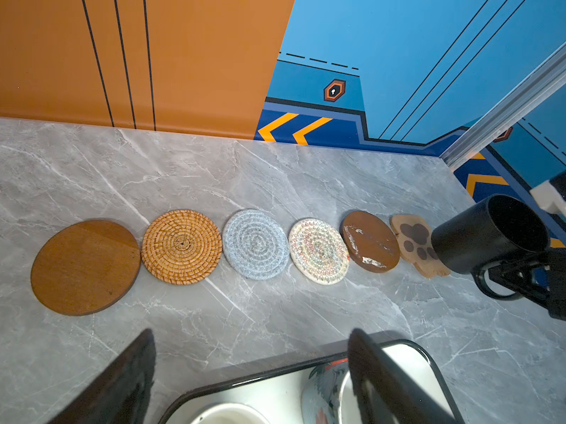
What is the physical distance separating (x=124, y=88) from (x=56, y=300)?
314mm

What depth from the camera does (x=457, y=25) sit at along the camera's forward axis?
45.0 centimetres

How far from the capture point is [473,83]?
1.868 feet

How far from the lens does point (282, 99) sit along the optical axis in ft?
1.53

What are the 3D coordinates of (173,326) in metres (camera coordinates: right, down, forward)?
(-0.129, 0.126, 0.267)

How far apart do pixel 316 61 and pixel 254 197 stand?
9.84 inches

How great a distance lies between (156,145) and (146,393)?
39.8cm

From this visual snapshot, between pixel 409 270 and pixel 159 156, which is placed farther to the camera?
pixel 409 270

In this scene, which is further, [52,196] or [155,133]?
[155,133]

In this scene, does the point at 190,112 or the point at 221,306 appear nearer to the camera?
the point at 221,306

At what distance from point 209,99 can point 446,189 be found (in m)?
0.59

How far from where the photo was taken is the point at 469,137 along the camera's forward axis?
70.4 cm

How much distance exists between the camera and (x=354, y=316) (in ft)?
1.19

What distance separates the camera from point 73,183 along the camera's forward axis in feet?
1.00

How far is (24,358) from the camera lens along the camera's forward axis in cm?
20.4

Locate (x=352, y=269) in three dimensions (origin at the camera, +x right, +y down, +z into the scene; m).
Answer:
(0.109, 0.087, 0.405)

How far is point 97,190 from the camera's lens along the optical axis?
31.3cm

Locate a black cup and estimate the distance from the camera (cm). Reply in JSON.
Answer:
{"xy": [484, 235], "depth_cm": 35.6}
